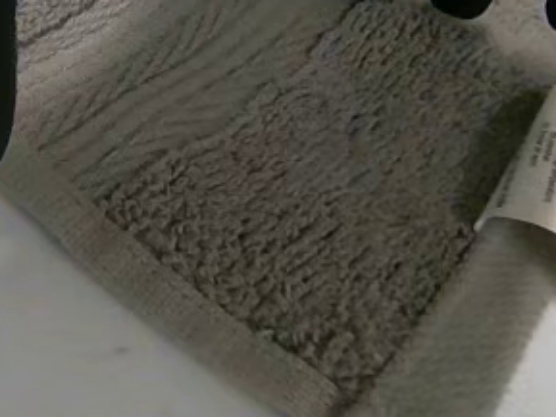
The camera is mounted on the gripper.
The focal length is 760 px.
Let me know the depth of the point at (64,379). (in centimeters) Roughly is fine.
10

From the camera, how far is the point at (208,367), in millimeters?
111

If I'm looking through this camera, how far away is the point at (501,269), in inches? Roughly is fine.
5

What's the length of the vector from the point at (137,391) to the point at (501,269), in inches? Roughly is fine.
3

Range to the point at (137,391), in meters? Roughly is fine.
0.11

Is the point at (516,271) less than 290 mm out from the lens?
yes

